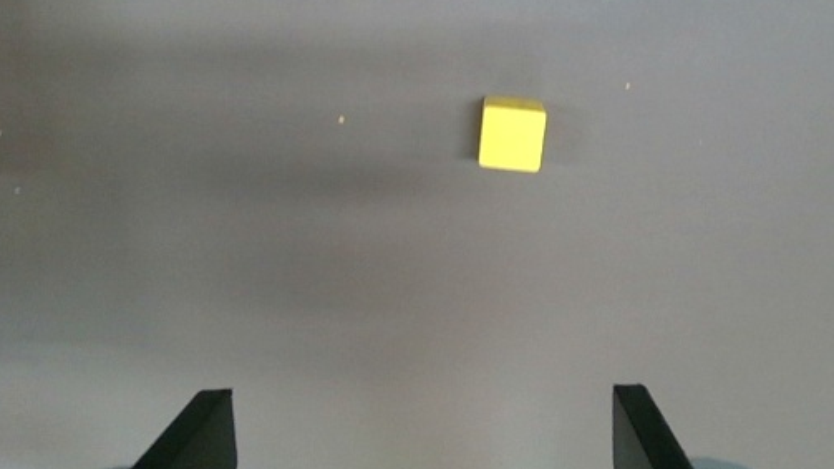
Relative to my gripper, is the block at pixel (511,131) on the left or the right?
Right.
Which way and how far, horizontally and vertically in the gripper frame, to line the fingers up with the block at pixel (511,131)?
Right 5.0 centimeters, up 4.5 centimeters.
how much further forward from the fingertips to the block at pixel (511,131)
35.7 centimeters.
